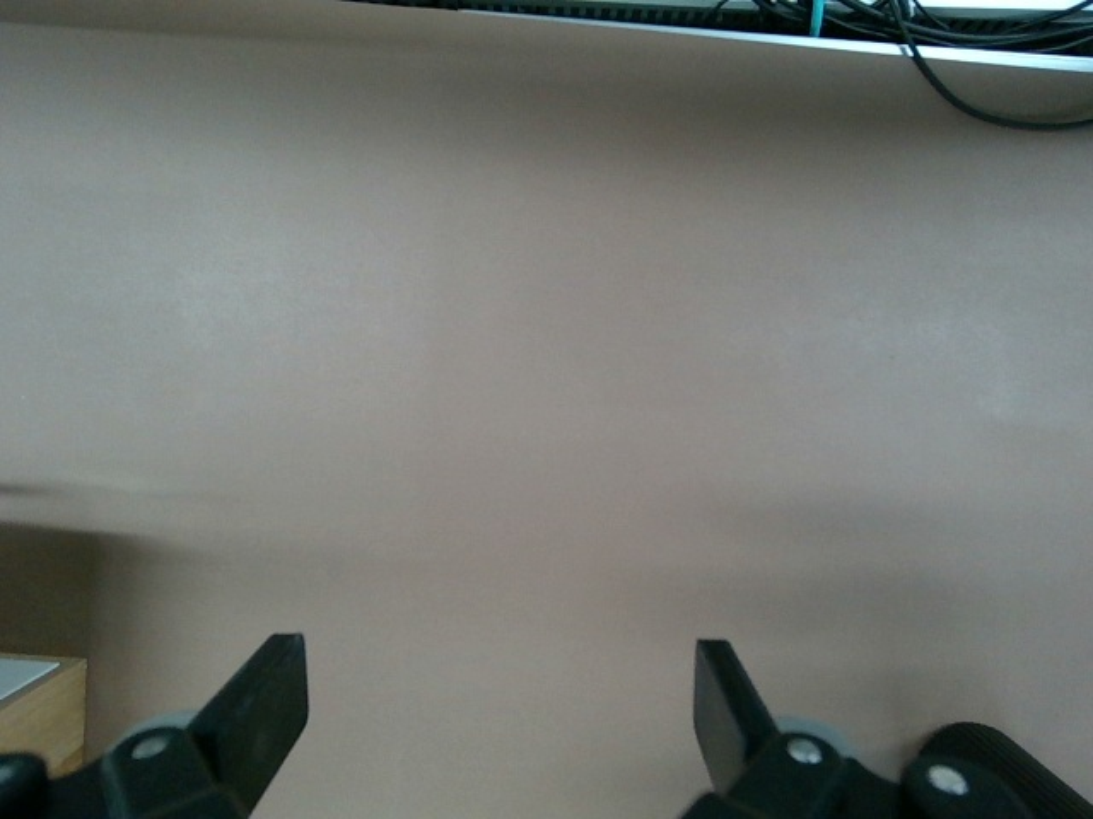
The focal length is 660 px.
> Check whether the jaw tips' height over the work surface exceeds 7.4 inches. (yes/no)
Yes.
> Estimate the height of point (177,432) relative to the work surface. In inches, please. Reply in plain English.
Its height is 0.0 inches.
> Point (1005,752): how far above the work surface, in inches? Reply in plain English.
It's 1.5 inches up.
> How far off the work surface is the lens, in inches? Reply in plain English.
The camera is at 21.3 inches.
